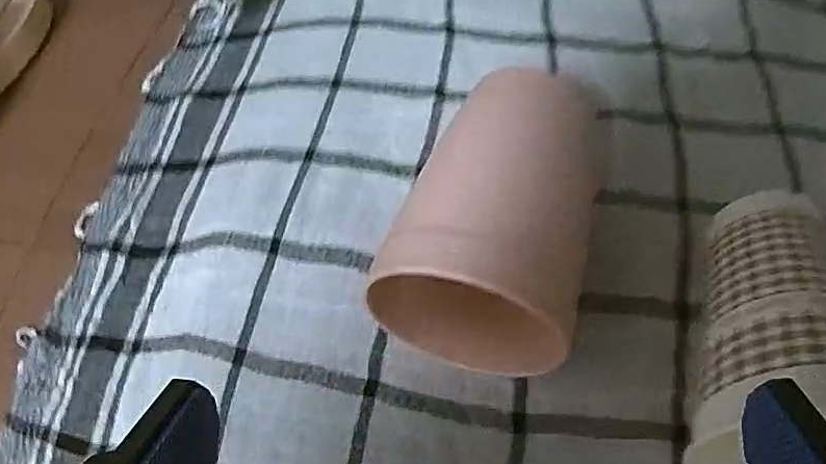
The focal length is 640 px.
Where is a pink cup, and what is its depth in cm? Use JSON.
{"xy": [479, 268], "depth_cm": 19.2}
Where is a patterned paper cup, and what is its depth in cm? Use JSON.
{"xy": [768, 240], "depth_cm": 20.6}
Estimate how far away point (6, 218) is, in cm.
33.2
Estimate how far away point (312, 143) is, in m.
0.324
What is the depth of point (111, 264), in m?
0.290
